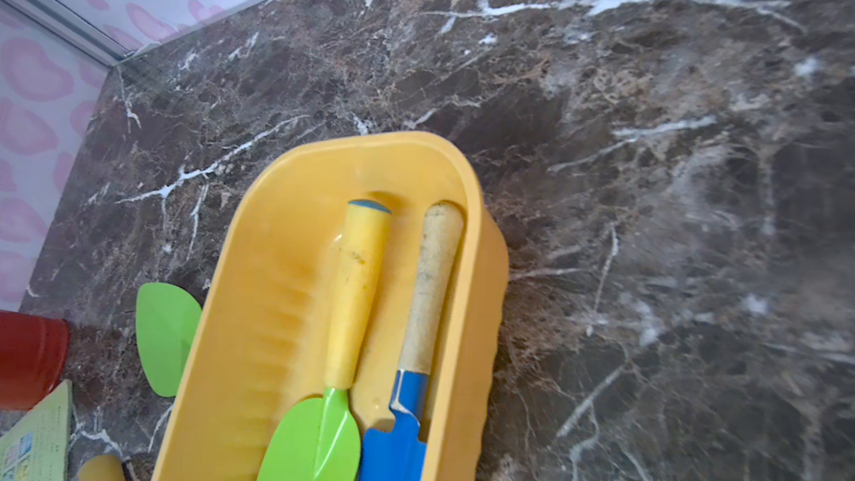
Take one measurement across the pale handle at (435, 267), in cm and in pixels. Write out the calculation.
Real size ≈ 8.7 cm
Edge pixels: (417, 372), (447, 202)
Size in the image = √((447 − 417)² + (372 − 202)²) = 173 px
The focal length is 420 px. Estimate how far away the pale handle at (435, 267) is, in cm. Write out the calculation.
Distance = focal length × real size ÷ size in the image = 420 × 8.7 ÷ 173 = 21.1 cm
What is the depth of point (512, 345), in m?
0.221
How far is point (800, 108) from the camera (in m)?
0.189
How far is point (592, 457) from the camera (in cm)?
19.1
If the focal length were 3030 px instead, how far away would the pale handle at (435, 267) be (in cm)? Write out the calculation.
Distance = focal length × real size ÷ size in the image = 3030 × 8.7 ÷ 173 = 152.4 cm
